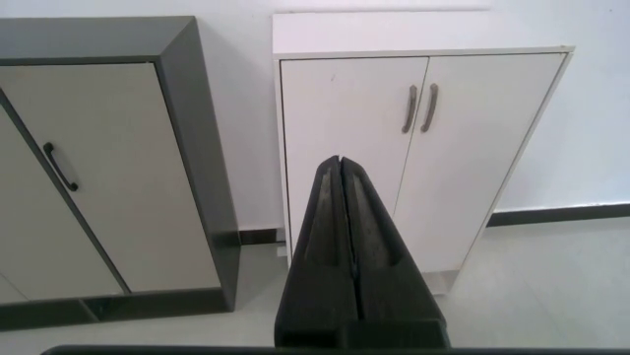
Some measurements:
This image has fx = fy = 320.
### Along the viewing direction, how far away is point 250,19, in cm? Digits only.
73.5

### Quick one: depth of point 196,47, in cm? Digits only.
71.2

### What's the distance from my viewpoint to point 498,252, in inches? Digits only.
44.4

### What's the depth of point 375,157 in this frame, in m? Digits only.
0.655

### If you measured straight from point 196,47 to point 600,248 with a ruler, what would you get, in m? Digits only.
1.434

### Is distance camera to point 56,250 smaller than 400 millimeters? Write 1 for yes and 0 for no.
0

